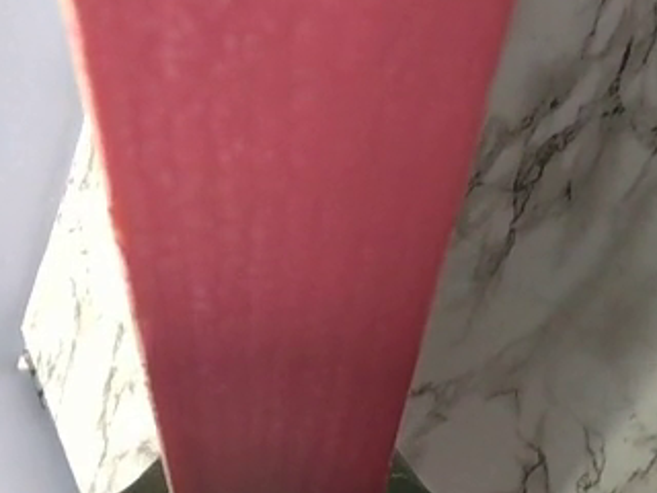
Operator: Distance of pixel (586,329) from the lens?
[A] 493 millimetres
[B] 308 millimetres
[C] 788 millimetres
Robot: B
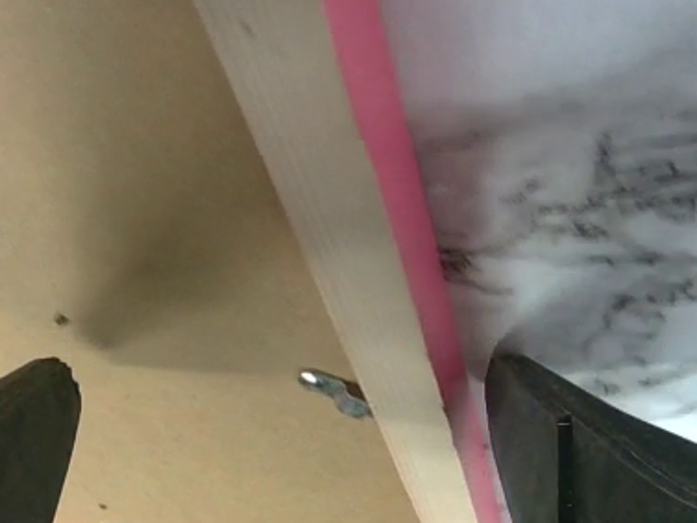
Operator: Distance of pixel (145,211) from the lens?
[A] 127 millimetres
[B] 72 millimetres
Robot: A
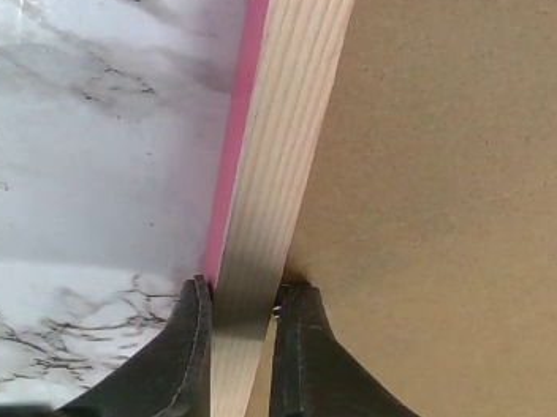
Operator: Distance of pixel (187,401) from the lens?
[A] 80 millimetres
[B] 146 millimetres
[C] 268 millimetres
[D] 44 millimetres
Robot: A
